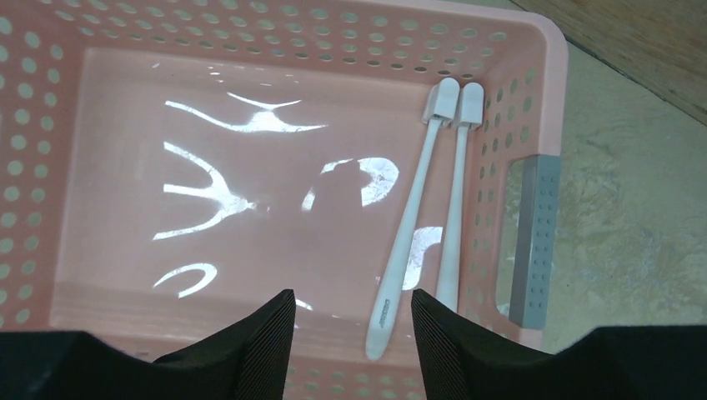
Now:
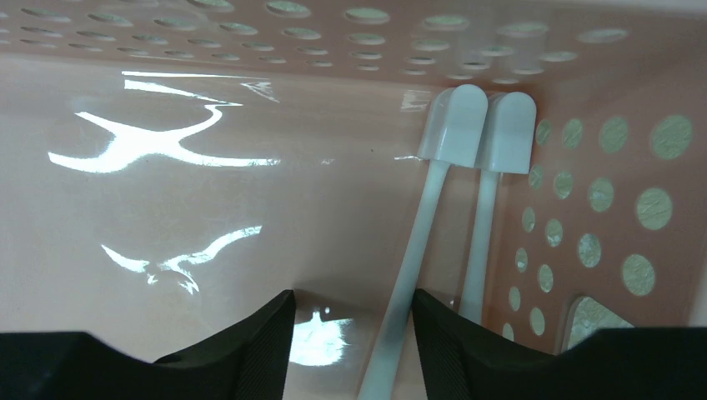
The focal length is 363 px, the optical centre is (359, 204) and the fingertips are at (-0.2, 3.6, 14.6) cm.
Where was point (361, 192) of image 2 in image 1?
[389, 142]
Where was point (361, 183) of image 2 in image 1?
[389, 137]
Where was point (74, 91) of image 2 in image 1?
[225, 79]
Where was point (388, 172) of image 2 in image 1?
[405, 131]
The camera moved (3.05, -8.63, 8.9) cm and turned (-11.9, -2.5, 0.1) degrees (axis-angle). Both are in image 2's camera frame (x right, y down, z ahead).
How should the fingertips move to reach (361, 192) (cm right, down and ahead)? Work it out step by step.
Match in image 1: (389, 142)
Lens distortion: small
Corrected for the turn = (389, 142) rotated by (11.9, 2.5, -0.1) degrees = (407, 60)
Parallax in y = 60 - 192 = -132 px
Pixels from centre = 60 - 204 = -144 px
Depth = (focal length × move down - pixels from centre × move ahead) / parallax = (363 × (-8.63) - (-144) × 8.9) / (-132) = (-3132.69 - (-1281.6)) / (-132) = -1851.09 / (-132) = 14.0 cm
Right of the camera = (x - centre x) × depth / focal length = (361 - 359) × 14.0 / 363 = 0.1 cm
Down from the camera = (y - centre y) × depth / focal length = (192 - 204) × 14.0 / 363 = -0.5 cm
Offset = (right, down, depth) - fingertips = (0.1, -0.5, 14.0) - (-0.2, 3.6, 14.6) = (0.3, -4.1, -0.6) cm
Would the fingertips close on that exact spot? no
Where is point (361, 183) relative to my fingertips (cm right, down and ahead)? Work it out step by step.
Match in image 1: (389, 137)
Lens distortion: small
Corrected for the turn = (389, 137) rotated by (11.9, 2.5, -0.1) degrees = (407, 54)
Parallax in y = 54 - 183 = -129 px
Pixels from centre = 54 - 204 = -150 px
Depth = (focal length × move down - pixels from centre × move ahead) / parallax = (363 × (-8.63) - (-150) × 8.9) / (-129) = (-3132.69 - (-1335)) / (-129) = -1797.69 / (-129) = 13.9 cm
Right of the camera = (x - centre x) × depth / focal length = (361 - 359) × 13.9 / 363 = 0.1 cm
Down from the camera = (y - centre y) × depth / focal length = (183 - 204) × 13.9 / 363 = -0.8 cm
Offset = (right, down, depth) - fingertips = (0.1, -0.8, 13.9) - (-0.2, 3.6, 14.6) = (0.3, -4.4, -0.7) cm
Would the fingertips close on that exact spot? no
